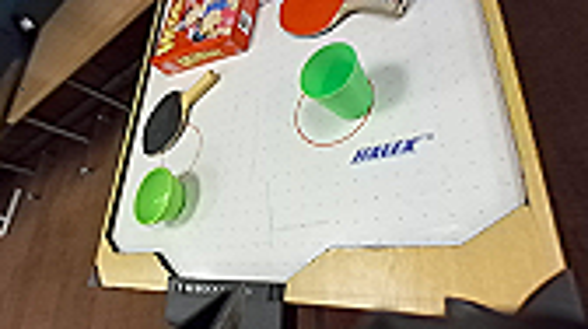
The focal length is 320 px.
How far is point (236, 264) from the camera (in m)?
0.472
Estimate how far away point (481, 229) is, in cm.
30.2
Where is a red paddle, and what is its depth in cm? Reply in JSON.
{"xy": [309, 15], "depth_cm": 53.9}
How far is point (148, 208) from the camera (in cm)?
60.6
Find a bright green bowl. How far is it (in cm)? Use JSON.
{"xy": [148, 201], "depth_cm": 60.9}
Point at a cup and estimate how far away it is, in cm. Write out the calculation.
Location: (334, 57)
Edges: (313, 60), (374, 101)
Size in pixels = √((374 - 313)² + (101 - 60)²) = 73 px
True size ≈ 9.5 cm
Depth = focal length × true size / size in pixels = 320 × 9.5 / 73 = 41.6 cm
